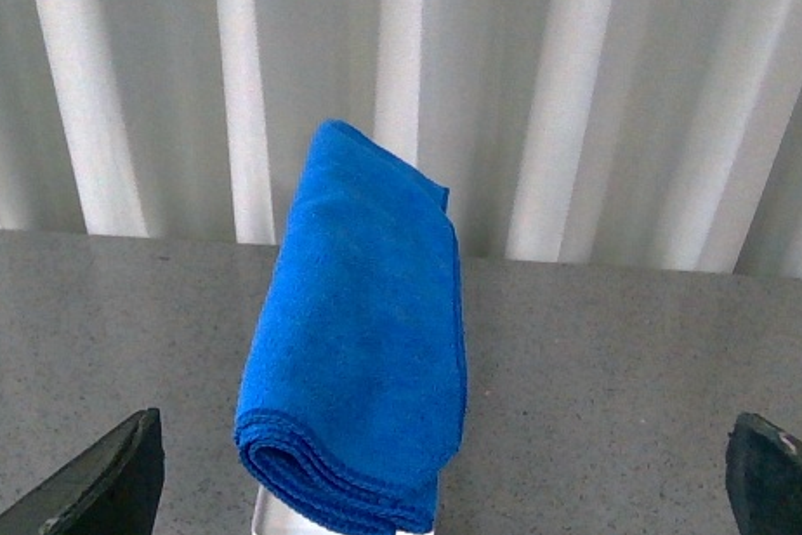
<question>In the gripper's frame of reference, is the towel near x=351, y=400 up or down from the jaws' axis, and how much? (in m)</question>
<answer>0.131 meters down</answer>
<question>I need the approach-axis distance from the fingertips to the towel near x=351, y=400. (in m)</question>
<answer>Approximately 0.172 meters</answer>
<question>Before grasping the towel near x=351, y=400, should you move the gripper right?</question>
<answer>No</answer>
